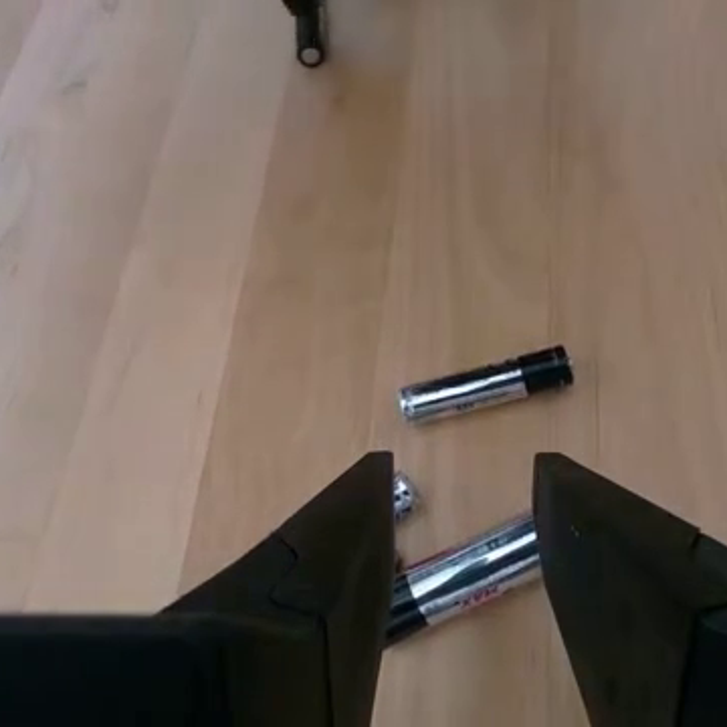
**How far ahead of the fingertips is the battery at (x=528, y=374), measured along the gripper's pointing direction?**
53mm

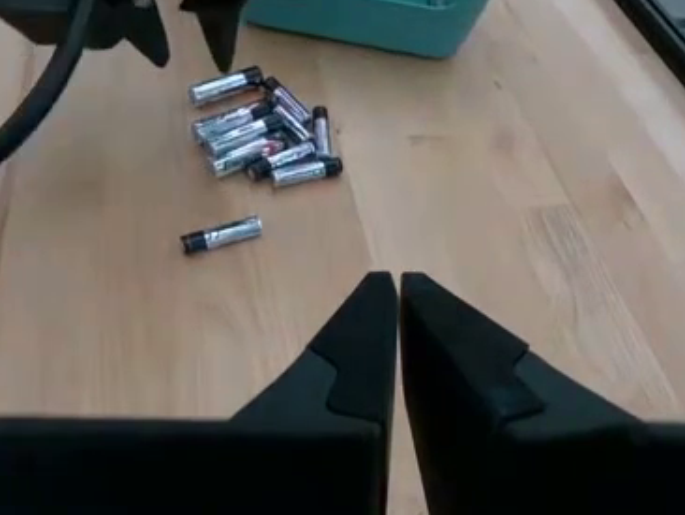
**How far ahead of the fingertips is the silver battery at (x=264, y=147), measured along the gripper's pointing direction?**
250mm

